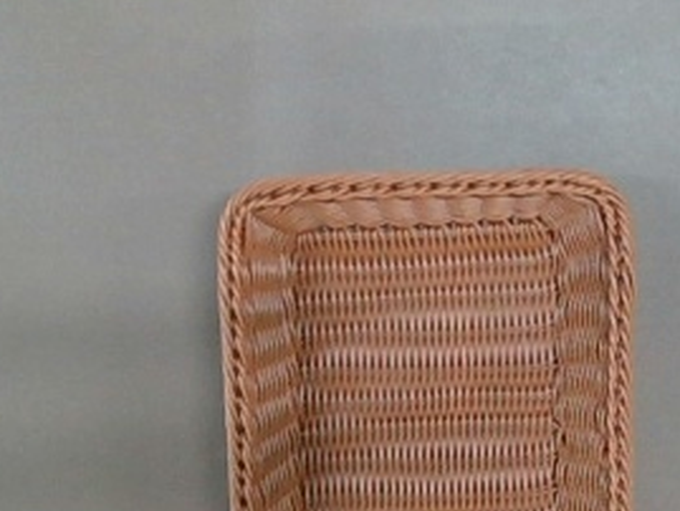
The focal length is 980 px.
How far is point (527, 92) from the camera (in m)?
0.622
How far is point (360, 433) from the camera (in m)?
0.646
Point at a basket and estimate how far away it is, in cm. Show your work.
Position in the image: (425, 327)
Edge pixels: (232, 452), (631, 442)
Size in the image = sqrt((631 - 232)^2 + (452 - 442)^2) = 399 px
True size: about 24.3 cm
Depth = focal length * true size / size in the image = 980 * 24.3 / 399 = 59.7 cm
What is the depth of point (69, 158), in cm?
61.4
